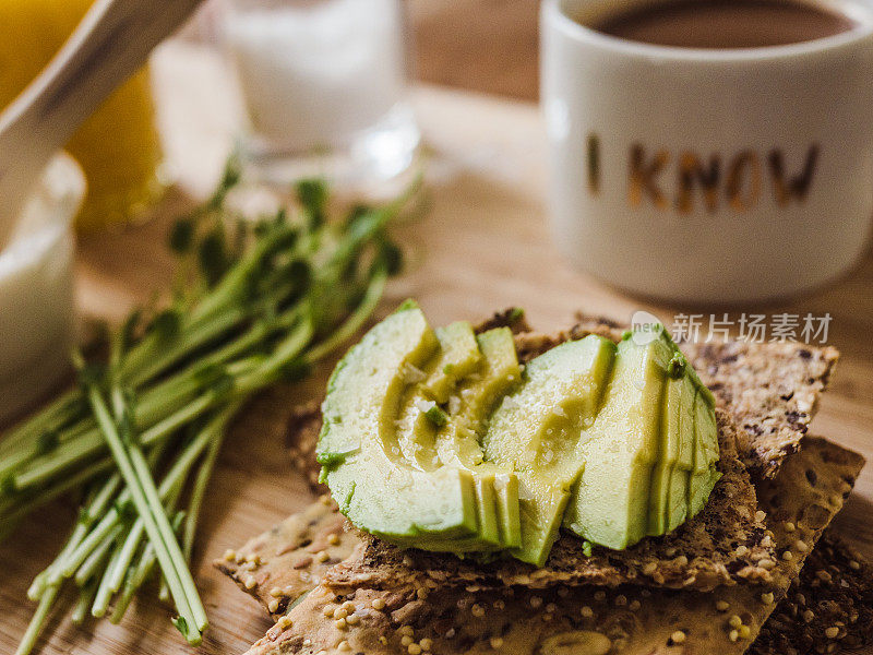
Q: How far away does the green leaf located at (213, 257) sit from the point where this was shot, in centimetres? Return JSON.
A: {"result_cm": 37.4}
Q: is pixel (634, 299) more distant from the lens than the seeded crispbread located at (607, 568)
Return JSON.
A: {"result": true}
Q: Estimate the distance from the camera to the crispbread cracker located at (721, 366). Report lengths in centimetres. Return JSON.
A: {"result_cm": 30.2}
Q: How far off is the avocado slice located at (378, 445) from whoever took this picture, in centimetres? Return JSON.
A: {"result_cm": 25.9}
Q: Is pixel (163, 364) set back farther from the camera than the green avocado flesh located at (513, 440)? Return JSON.
A: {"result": true}
Q: How distant is pixel (349, 170) from the crispbread cracker located at (721, 366), in centimetres? Return JSON.
A: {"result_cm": 17.0}
Q: Can you estimate how far the green leaf located at (213, 257) is from the green avocado flesh located at (513, 440), in centimetres? Return JSON.
A: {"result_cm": 14.0}
